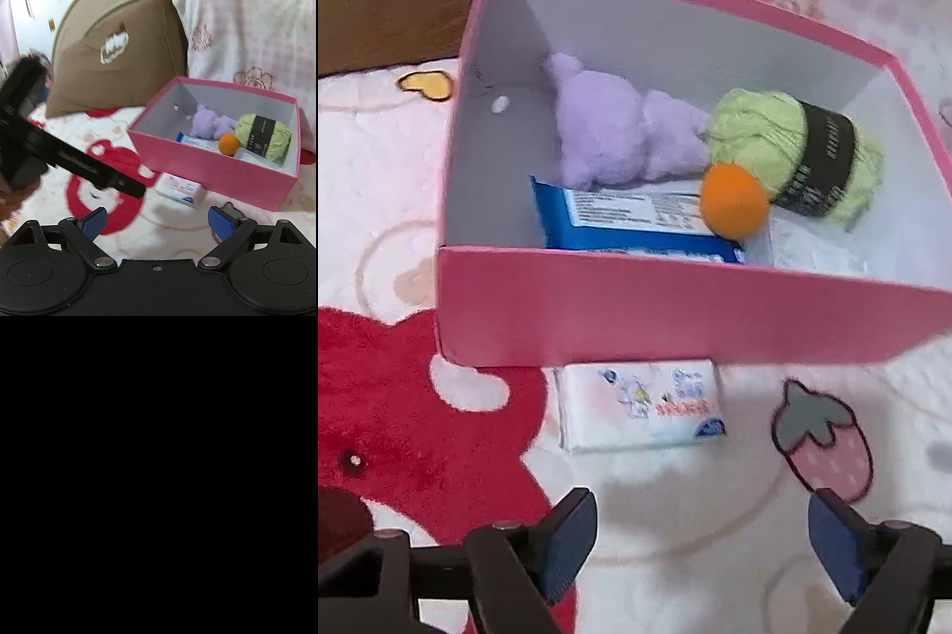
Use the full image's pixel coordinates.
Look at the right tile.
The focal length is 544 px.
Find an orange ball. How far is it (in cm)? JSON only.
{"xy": [733, 196], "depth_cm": 29.7}
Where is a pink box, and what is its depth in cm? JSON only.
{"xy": [706, 320], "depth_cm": 23.9}
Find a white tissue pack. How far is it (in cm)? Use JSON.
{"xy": [643, 403], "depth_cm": 26.4}
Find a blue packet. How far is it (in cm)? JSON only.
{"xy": [633, 222], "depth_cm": 28.6}
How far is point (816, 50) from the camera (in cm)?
32.1
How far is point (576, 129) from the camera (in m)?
0.284
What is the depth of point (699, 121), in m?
0.328
